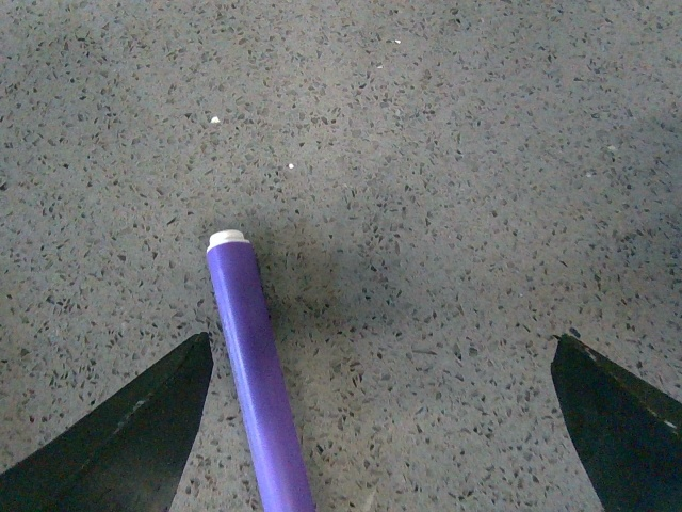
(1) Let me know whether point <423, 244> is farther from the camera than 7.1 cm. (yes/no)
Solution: Yes
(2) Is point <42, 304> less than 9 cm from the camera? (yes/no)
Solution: No
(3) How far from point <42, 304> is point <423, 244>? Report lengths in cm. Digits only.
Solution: 13.8
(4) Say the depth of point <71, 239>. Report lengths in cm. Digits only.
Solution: 15.4
